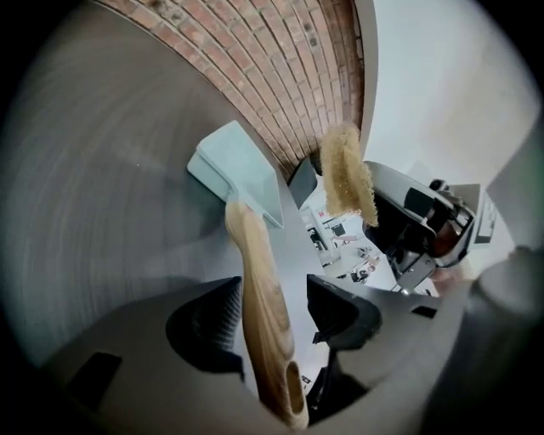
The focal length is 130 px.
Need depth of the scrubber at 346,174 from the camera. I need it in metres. 0.106 m
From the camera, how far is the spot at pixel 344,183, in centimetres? 11.4 cm
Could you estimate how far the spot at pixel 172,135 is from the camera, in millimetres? 113 mm
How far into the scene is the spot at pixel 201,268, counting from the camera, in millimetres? 90 mm
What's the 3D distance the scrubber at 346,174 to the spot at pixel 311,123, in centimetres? 77.7 cm
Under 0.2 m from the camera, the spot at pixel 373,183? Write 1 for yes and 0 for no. 1
